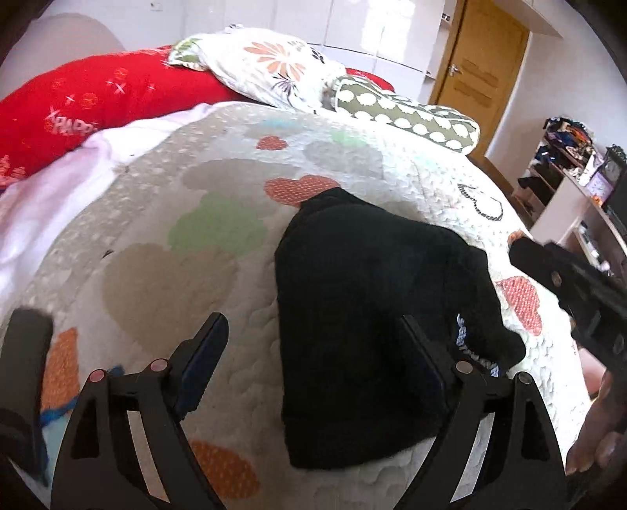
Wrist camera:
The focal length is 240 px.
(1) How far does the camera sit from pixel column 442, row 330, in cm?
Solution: Depth: 13.6 cm.
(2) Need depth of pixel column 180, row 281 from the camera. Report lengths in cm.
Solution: About 17.1 cm.
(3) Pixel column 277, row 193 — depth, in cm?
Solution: About 26.2 cm from the camera.
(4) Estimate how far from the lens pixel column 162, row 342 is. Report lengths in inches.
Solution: Looks like 5.4 in.
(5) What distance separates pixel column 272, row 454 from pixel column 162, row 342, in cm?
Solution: Straight line: 10.3 cm.
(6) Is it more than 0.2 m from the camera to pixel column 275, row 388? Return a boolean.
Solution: False
